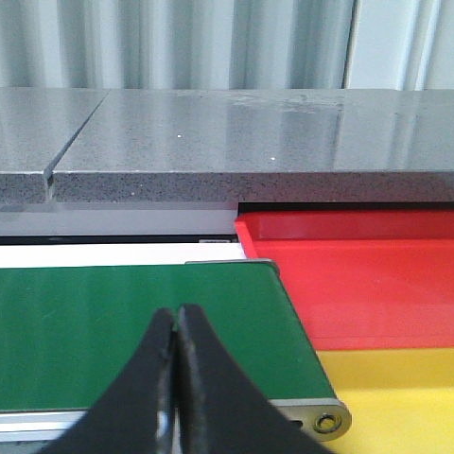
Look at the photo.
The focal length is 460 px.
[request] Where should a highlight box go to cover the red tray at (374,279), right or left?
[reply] Right
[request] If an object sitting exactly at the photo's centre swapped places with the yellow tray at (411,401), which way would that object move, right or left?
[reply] Right
